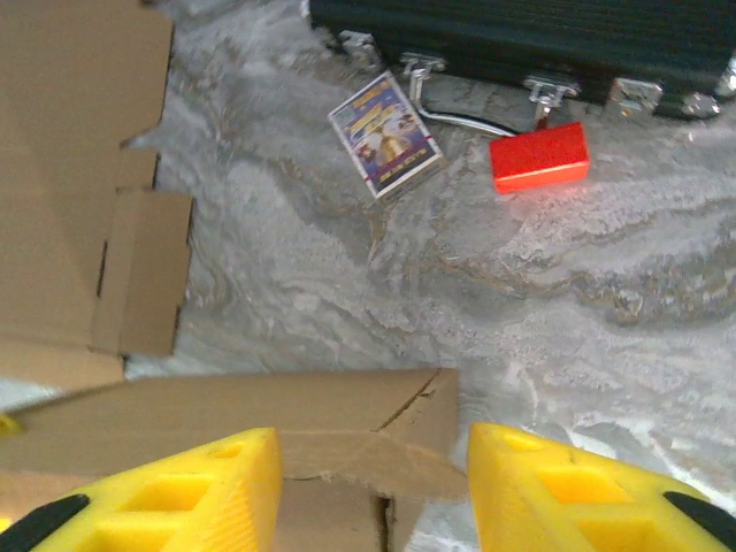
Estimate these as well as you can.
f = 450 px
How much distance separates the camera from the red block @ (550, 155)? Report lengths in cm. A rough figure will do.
Around 29 centimetres.

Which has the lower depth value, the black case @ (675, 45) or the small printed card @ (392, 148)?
The black case is closer to the camera.

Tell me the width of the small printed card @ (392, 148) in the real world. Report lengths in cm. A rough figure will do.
Somewhere near 6 centimetres.

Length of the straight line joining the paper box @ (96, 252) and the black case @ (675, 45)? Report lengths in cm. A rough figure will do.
The distance is about 51 centimetres.

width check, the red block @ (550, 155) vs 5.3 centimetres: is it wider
no

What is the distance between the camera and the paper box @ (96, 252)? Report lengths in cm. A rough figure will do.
It's roughly 46 centimetres from the lens.

